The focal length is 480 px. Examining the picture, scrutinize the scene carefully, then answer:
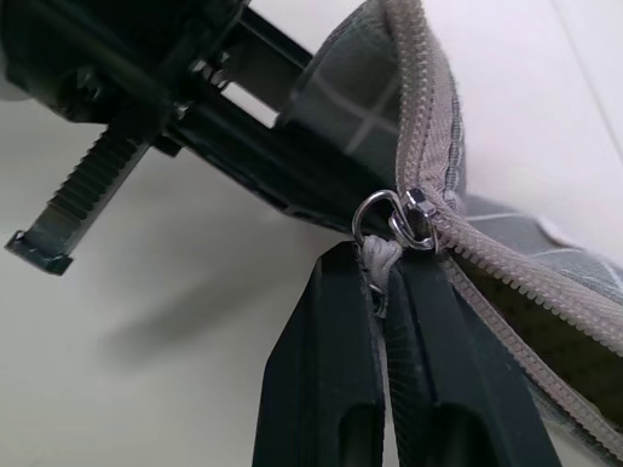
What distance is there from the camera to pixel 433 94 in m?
0.086

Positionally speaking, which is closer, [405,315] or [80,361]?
[405,315]

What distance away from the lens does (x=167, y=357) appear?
0.159 meters

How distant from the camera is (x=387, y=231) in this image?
87mm

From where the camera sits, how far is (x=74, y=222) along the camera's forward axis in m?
0.105

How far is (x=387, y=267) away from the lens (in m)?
0.079

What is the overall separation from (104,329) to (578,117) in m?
0.276

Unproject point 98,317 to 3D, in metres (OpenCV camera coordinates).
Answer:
(-0.070, 0.028, 0.160)

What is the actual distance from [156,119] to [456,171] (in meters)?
0.065

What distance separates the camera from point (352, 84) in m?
0.096

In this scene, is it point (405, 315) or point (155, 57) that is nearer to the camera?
point (405, 315)

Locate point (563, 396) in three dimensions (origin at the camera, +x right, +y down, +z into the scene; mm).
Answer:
(43, 28, 80)

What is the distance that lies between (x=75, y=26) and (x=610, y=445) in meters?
0.122

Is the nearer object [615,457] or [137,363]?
[615,457]

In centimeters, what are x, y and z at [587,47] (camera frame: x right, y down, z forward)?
(18.3, -12.3, 30.7)

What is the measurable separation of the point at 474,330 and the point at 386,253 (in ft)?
0.070

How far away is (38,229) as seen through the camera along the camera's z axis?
105 millimetres

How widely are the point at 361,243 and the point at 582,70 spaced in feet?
0.939

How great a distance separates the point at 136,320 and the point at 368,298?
0.114m

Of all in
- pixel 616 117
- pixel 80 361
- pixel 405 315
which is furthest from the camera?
pixel 616 117

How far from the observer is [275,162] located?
0.107 metres

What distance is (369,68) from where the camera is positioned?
93 millimetres

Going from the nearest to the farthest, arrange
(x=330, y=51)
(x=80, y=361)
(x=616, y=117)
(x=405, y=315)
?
1. (x=405, y=315)
2. (x=330, y=51)
3. (x=80, y=361)
4. (x=616, y=117)
